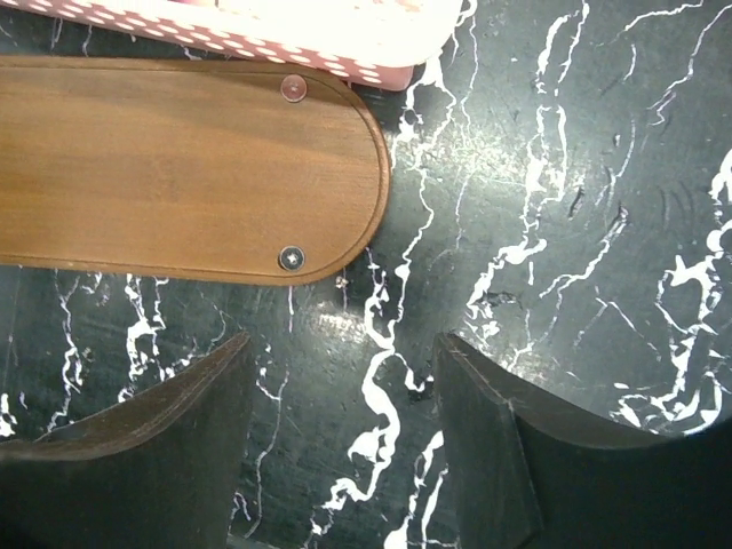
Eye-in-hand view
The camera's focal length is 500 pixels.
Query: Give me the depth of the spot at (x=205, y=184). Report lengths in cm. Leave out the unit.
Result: 23.0
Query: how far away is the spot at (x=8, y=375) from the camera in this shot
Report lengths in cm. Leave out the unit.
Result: 28.3
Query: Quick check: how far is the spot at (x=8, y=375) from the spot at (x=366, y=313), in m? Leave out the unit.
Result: 0.216
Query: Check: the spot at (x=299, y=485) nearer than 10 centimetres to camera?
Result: No
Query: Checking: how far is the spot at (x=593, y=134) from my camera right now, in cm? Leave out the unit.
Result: 23.8
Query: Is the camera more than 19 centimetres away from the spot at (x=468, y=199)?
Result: Yes
